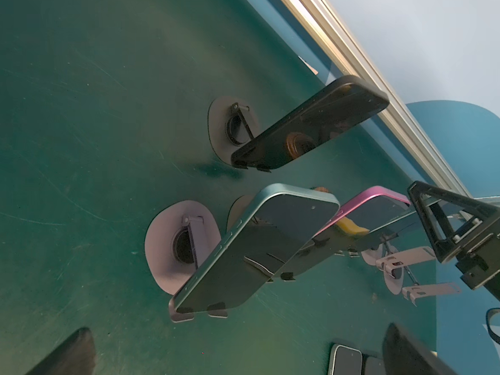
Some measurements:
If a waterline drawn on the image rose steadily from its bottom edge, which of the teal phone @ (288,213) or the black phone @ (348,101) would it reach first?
the teal phone
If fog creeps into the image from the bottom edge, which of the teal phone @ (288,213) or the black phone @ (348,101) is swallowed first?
the teal phone
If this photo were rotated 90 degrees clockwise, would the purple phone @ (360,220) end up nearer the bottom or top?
bottom
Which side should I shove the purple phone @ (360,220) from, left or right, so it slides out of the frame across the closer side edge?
left
